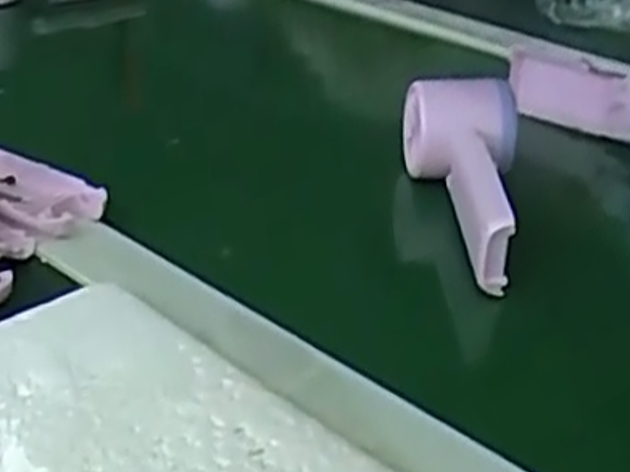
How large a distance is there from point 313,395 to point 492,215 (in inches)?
4.81

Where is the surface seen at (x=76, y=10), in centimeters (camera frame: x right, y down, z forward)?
(-21.0, -19.9, 92.8)

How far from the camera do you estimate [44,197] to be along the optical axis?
21.06 inches

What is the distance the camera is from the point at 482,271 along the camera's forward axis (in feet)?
1.62

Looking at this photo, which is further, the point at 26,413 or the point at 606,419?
the point at 606,419

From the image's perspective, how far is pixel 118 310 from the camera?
0.44 m

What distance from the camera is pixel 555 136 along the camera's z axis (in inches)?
26.85

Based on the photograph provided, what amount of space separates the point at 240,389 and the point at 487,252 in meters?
0.14

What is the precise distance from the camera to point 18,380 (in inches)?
15.56

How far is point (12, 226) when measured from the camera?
1.677ft

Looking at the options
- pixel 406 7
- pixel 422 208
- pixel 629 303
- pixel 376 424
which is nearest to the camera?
pixel 376 424

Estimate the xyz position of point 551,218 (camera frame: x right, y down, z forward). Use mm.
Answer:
(156, -12, 710)

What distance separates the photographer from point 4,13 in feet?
2.84

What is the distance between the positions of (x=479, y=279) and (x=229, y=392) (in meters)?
0.15

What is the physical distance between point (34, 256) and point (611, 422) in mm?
396

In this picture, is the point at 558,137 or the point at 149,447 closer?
the point at 149,447

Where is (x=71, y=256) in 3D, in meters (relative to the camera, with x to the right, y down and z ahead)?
(-0.117, 0.010, 0.506)

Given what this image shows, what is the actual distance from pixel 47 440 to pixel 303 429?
0.09 meters

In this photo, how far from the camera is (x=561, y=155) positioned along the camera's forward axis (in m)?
0.69

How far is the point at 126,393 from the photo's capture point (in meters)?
0.39

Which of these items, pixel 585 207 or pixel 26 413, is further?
pixel 585 207

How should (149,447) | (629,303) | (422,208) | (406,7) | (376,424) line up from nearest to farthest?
1. (149,447)
2. (376,424)
3. (422,208)
4. (629,303)
5. (406,7)

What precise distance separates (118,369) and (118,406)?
0.072ft
